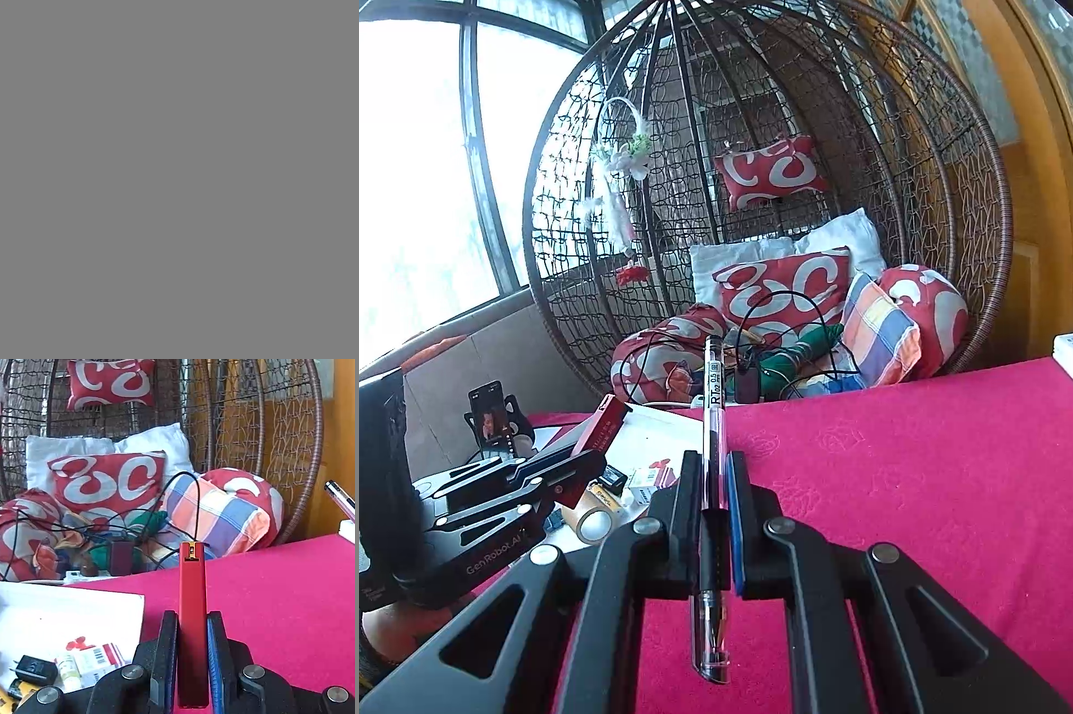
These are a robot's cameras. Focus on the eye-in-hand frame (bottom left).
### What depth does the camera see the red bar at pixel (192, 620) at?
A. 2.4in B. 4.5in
B.

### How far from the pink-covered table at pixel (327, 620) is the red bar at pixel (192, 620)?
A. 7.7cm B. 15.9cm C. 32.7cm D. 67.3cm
C.

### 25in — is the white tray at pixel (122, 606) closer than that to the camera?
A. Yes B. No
A.

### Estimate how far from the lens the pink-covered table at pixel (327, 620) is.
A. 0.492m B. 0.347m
B.

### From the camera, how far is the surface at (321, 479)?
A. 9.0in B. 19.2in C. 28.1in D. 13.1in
C.

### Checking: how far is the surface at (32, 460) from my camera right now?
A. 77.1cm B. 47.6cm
A.

